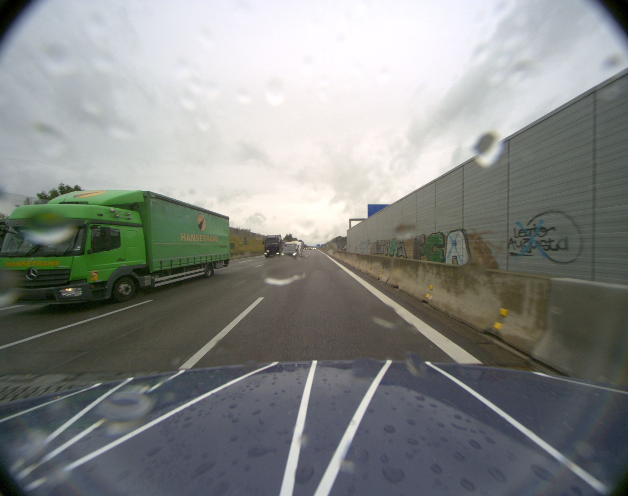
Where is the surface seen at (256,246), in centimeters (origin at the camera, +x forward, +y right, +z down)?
(6305, -1689, -121)

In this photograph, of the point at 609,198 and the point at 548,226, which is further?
the point at 548,226

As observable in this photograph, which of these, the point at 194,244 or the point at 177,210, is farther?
the point at 194,244

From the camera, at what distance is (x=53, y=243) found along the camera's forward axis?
5.85m

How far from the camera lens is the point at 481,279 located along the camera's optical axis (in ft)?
25.2

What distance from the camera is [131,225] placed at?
7.25 meters

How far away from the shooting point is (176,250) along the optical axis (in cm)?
921

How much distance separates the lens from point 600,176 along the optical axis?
14.4 ft

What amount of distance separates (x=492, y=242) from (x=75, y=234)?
13.4m

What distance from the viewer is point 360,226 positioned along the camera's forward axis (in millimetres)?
28239

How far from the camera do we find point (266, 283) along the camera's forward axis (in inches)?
414

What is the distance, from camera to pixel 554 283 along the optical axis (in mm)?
5276

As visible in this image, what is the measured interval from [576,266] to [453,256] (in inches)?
169

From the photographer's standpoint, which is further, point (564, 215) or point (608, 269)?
point (564, 215)

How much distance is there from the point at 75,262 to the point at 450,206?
12693 mm

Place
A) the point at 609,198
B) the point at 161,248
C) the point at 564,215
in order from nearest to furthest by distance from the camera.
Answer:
the point at 609,198
the point at 564,215
the point at 161,248

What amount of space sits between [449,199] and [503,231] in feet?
10.5

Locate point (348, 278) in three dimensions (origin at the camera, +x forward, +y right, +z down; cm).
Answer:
(1135, 169, 142)

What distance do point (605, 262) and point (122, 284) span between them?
11.9 meters

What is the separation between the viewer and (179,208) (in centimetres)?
963

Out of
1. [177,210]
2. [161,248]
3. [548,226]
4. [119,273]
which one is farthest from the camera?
[177,210]

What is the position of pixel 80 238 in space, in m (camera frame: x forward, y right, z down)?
(7.62, -8.11, -0.43)

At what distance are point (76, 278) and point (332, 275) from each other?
9801 mm
